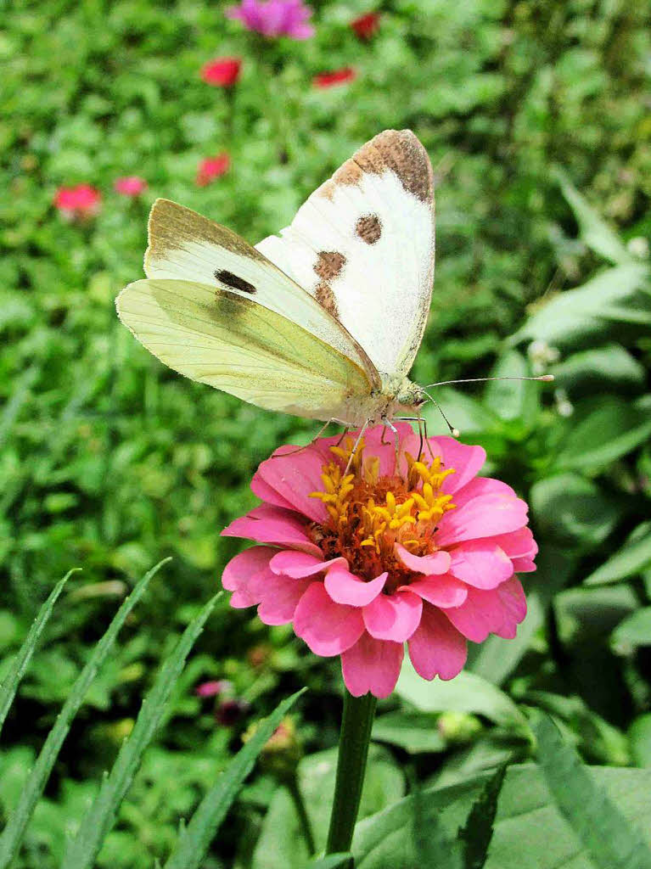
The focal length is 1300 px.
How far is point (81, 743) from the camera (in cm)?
31.9
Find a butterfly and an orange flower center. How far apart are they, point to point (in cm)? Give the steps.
Butterfly: pixel (301, 294), depth ≈ 23.9 cm
Orange flower center: pixel (380, 512), depth ≈ 21.3 cm
Gap across the image ≈ 4.1 cm
Depth gap = 23.9 − 21.3 = 2.6 cm
Total distance = √(gap across the image² + depth gap²) = √(4.1² + 2.6²) = 4.9 cm
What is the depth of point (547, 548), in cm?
28.9
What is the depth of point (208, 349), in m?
0.244
